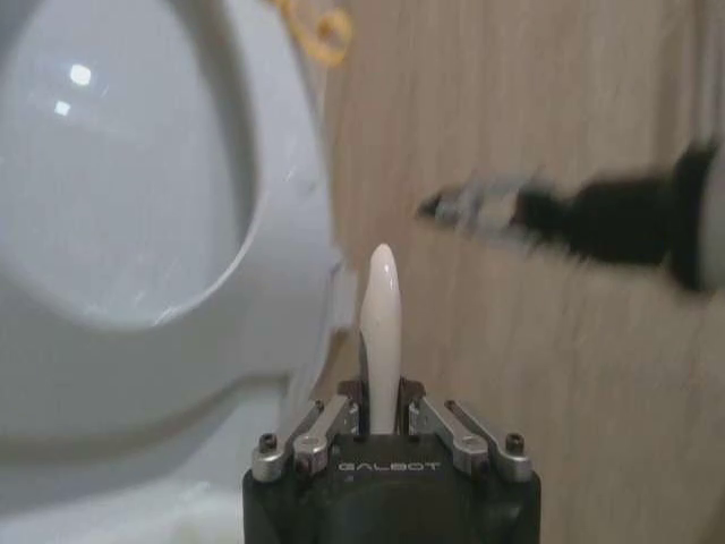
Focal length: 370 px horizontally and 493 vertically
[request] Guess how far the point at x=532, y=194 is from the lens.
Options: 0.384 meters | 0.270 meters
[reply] 0.270 meters
